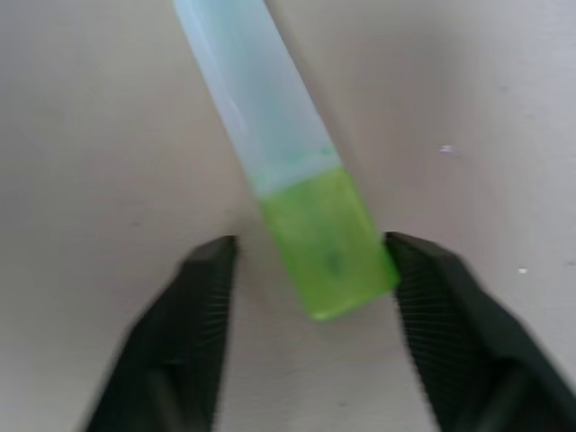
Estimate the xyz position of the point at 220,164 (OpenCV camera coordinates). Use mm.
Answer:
(-19, -16, 109)

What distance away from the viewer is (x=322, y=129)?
0.10m

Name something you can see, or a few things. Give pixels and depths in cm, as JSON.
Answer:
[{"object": "green marker", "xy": [288, 153], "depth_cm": 9.9}]

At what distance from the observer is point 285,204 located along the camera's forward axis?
0.317 ft

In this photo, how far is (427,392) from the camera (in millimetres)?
77

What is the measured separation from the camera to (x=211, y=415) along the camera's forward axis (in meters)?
0.08

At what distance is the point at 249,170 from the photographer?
4.02 inches

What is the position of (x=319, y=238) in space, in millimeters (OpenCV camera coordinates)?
(9, 6, 94)

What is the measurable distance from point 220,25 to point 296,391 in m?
0.11

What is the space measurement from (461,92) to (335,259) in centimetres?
7.7

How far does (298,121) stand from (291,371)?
0.07 m

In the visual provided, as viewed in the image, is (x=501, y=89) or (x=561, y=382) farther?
(x=501, y=89)

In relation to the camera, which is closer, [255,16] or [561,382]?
[561,382]

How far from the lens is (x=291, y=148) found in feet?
0.33

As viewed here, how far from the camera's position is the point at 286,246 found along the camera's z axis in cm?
9.6

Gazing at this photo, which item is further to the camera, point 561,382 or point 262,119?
point 262,119

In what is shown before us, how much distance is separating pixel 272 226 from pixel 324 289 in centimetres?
2.2

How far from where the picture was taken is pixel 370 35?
4.60 inches
